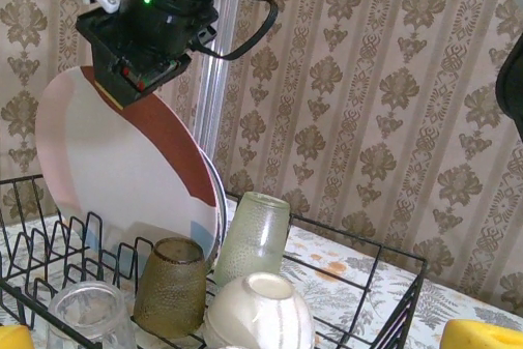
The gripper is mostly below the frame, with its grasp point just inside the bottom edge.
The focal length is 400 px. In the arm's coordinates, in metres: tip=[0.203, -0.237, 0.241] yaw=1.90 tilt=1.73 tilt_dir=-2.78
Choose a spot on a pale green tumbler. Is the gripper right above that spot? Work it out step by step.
Pale green tumbler: pixel (254, 237)
Going straight down, the gripper lands: below the image
Error right in the image ~ 0.043 m
Error up in the image ~ 0.356 m
Image right, in the arm's axes = (cos(yaw), sin(yaw)) = (cos(1.90), sin(1.90)) = (-0.323, 0.946)
Image up, in the arm's axes = (-sin(yaw), cos(yaw)) = (-0.946, -0.323)
Move = error right * image right + error up * image up = 0.043 * (-0.323, 0.946) + 0.356 * (-0.946, -0.323) = (-0.351, -0.074) m
New position = tip + move = (0.203, -0.237) + (-0.351, -0.074) = (-0.148, -0.311) m
Length of the move = sqrt((-0.351)**2 + (-0.074)**2) = 0.359 m
Lined up (within 0.02 m)? 0.359 >= 0.02, so no
